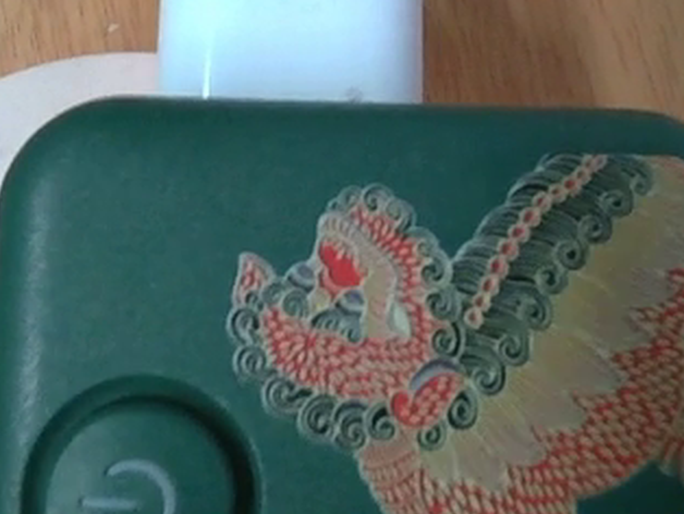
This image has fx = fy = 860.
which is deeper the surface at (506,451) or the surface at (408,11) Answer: surface at (408,11)
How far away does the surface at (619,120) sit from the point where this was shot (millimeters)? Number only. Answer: 60
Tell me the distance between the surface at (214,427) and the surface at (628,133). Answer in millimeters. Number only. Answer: 35
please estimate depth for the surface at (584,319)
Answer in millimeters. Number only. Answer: 59
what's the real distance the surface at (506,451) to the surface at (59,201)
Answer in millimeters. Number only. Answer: 35
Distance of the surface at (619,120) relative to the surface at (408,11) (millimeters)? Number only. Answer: 28
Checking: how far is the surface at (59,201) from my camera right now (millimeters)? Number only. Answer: 59
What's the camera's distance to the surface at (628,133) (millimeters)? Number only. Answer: 60
